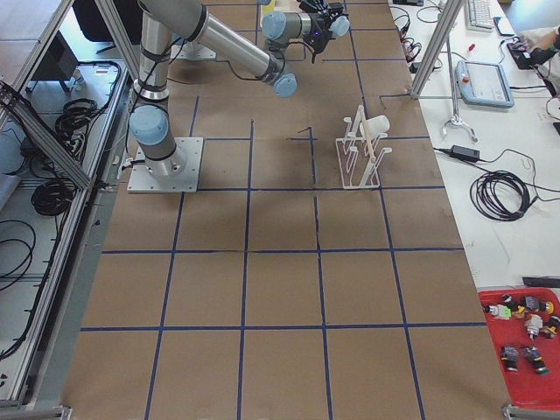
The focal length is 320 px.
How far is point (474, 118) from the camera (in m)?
1.45
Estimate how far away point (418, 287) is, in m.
1.00
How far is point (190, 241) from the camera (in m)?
1.08
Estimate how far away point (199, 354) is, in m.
0.91
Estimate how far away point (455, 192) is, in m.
1.26
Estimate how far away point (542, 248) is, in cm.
113.4
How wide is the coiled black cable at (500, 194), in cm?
19.4
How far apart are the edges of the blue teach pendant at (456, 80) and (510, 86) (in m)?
0.25
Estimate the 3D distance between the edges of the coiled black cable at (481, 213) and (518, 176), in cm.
23.5
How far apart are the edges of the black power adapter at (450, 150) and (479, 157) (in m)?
0.12
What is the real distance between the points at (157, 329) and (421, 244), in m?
0.87
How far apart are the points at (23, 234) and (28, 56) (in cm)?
95.1
